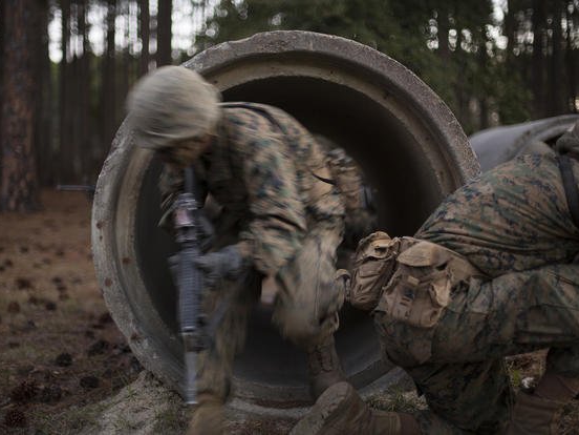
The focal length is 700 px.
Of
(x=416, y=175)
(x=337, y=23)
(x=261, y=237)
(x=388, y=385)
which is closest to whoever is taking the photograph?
(x=261, y=237)

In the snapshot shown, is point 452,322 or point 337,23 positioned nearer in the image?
point 452,322

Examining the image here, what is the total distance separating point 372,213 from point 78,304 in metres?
3.77

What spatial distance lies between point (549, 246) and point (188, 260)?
1.49 metres

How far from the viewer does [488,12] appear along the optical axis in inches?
337

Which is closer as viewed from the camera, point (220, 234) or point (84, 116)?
point (220, 234)

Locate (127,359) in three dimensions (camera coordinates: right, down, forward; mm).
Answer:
(-1106, 970, 4799)

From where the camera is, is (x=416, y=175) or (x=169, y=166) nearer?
(x=169, y=166)

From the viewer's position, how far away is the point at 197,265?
2.55 metres

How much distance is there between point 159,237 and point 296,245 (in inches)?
85.1

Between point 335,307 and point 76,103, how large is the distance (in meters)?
18.8

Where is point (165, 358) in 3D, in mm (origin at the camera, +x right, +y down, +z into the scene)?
(-655, 744, 3708)

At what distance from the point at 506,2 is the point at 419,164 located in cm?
1097

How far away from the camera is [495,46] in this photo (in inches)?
373

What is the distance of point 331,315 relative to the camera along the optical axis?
3007 mm

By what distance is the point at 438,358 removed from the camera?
2929 mm

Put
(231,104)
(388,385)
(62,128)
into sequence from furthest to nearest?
1. (62,128)
2. (388,385)
3. (231,104)

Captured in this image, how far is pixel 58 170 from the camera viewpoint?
20.4 m

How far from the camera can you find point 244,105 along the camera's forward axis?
309 cm

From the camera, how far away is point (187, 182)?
2881 millimetres

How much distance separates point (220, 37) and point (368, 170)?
8.41 ft

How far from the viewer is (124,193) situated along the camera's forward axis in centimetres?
380

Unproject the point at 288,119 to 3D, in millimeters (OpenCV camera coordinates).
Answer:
(-2, -422, 3027)
